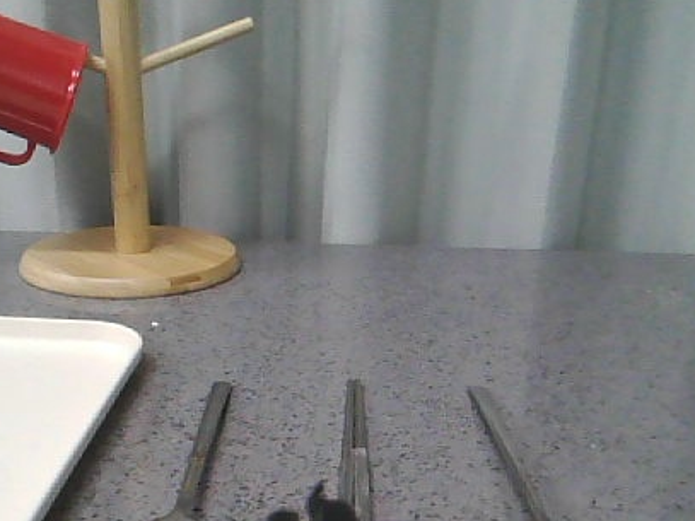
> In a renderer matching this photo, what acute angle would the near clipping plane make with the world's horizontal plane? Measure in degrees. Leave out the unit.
74
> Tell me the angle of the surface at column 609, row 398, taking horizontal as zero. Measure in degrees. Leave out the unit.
0
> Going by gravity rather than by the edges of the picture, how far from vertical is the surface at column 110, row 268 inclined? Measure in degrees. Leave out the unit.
89
